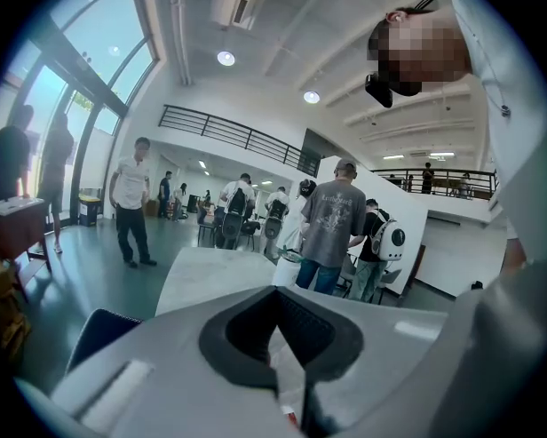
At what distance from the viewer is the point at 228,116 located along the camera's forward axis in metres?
3.73

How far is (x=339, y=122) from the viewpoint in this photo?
5180mm

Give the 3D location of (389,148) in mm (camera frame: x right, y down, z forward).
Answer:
(6195, -3788, 5372)

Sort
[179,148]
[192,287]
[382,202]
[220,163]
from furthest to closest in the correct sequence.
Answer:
[220,163], [179,148], [382,202], [192,287]

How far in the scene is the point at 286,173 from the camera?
4.79 meters

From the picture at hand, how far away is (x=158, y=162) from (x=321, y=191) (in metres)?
5.85

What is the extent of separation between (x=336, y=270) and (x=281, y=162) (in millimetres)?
4507

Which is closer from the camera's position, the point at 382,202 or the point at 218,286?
the point at 218,286

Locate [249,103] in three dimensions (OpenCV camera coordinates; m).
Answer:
(-0.862, -4.070, 3.841)

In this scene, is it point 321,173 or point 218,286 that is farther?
point 321,173

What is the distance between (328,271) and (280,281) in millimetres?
638

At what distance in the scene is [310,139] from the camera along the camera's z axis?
17.282ft

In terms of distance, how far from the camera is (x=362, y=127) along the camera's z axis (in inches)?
194.60

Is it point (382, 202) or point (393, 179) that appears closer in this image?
point (382, 202)

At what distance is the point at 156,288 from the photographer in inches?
44.79

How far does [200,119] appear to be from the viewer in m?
3.43

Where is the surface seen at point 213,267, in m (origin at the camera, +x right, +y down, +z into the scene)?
(-0.350, 0.285, 0.721)

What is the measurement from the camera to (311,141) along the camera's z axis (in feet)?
17.49

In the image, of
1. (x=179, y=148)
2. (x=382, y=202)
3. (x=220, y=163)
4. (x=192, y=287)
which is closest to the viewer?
(x=192, y=287)

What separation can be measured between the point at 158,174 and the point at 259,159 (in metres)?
4.07

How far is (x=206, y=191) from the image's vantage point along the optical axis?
6.60 metres

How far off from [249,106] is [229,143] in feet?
5.34

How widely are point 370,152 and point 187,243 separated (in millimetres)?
9426
